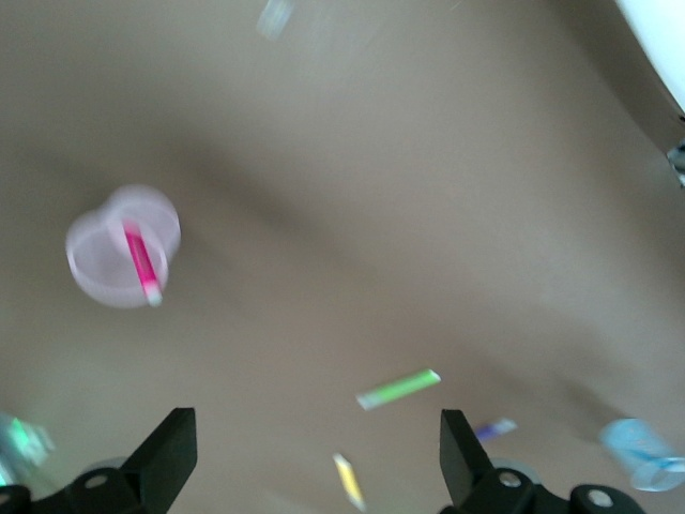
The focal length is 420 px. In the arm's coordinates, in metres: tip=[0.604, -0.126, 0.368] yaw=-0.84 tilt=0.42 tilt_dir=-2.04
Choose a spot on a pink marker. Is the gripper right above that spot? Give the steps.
Pink marker: pixel (136, 245)
Spot straight below the gripper: (286, 172)
Gap right in the picture ~ -0.164 m
Gap up in the picture ~ -0.050 m
Picture right, in the arm's axes = (cos(yaw), sin(yaw)) = (cos(-0.84), sin(-0.84)) = (0.667, -0.745)
Picture up, in the arm's axes = (-sin(yaw), cos(yaw)) = (0.745, 0.667)
Move = gap right * picture right + gap up * picture up = -0.164 * (0.667, -0.745) + (-0.050) * (0.745, 0.667) = (-0.147, 0.089) m
Goal = tip + move = (0.604, -0.126) + (-0.147, 0.089) = (0.457, -0.037) m
Length of the move = sqrt((-0.147)**2 + 0.089**2) = 0.172 m
Lined up (within 0.02 m)? 0.172 >= 0.02, so no
